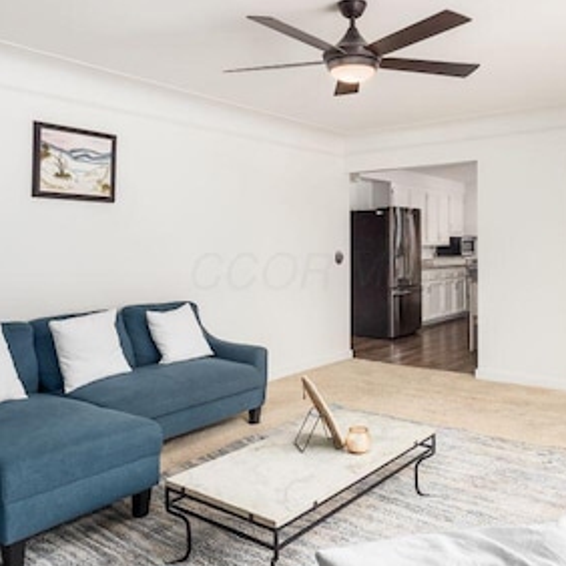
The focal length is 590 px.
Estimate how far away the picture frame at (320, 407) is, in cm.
276.2
